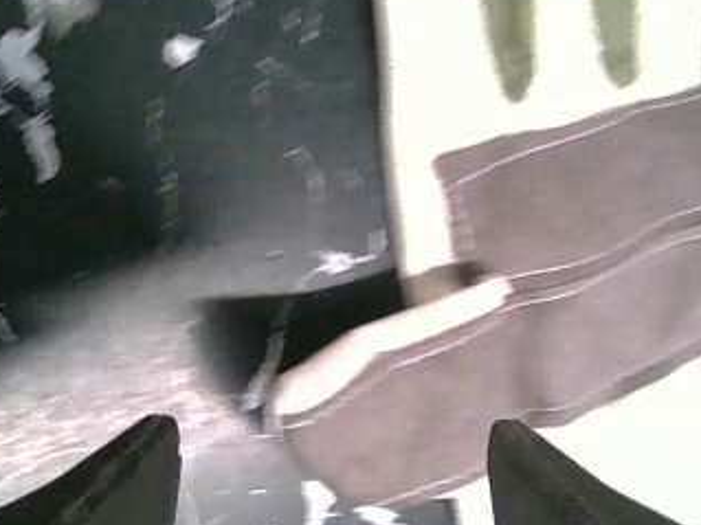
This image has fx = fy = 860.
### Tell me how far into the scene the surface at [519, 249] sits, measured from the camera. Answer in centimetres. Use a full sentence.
Looking through the camera, the surface at [519, 249] is about 21.1 centimetres away.

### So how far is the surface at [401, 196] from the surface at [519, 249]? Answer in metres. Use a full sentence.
distance from the surface at [401, 196] to the surface at [519, 249] is roughly 0.034 metres

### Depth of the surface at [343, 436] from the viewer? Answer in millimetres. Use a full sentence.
The surface at [343, 436] has a depth from the camera of 181 millimetres.

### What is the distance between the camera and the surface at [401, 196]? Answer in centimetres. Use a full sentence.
From where the picture was taken, the surface at [401, 196] is about 19.8 centimetres away.

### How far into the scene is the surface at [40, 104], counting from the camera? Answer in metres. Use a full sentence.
The estimated depth of the surface at [40, 104] from the camera is 0.159 metres.

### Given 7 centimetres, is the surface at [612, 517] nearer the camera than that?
No.

